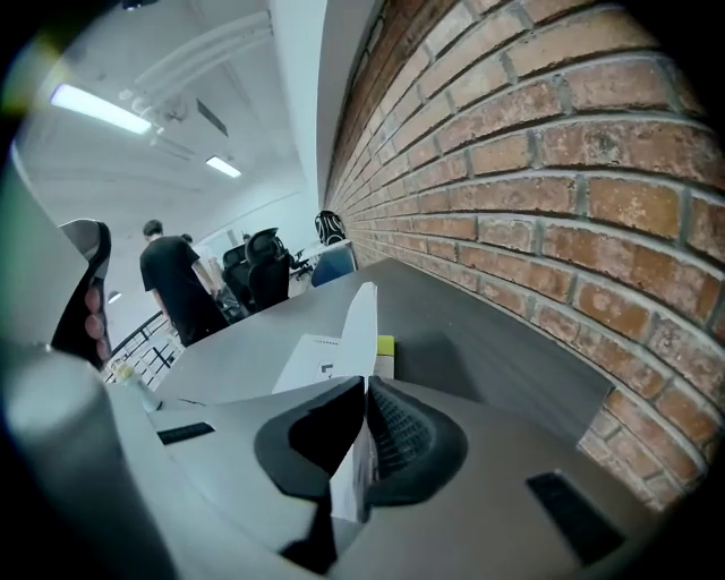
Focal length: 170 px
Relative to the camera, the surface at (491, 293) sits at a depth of 306 mm.
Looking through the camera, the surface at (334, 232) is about 2028 mm away.
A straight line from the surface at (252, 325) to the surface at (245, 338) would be 89 mm long.
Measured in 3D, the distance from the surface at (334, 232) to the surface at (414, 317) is 1891 mm.
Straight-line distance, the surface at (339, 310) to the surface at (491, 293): 387 mm.
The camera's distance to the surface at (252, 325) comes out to 607 mm.
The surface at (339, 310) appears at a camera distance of 496 mm.
